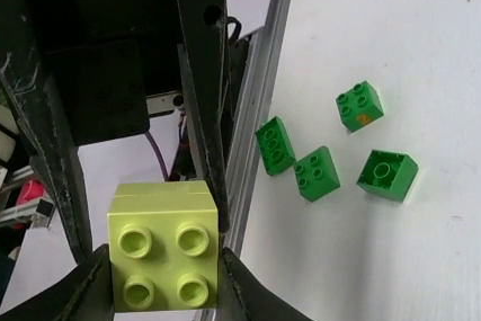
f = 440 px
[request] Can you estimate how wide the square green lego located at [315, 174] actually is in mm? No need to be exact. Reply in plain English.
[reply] The estimated width of the square green lego located at [315, 174] is 35 millimeters.
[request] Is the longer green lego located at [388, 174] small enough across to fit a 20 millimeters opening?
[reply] nope
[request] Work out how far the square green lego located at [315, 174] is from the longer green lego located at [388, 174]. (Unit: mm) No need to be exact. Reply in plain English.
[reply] A string stretched from the square green lego located at [315, 174] to the longer green lego located at [388, 174] would measure 70 millimeters.
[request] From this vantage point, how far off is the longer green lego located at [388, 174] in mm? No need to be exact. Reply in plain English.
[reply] From the lens, the longer green lego located at [388, 174] is about 337 millimeters away.
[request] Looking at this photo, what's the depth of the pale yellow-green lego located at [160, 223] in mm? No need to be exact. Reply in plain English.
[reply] The pale yellow-green lego located at [160, 223] has a depth from the camera of 124 millimeters.
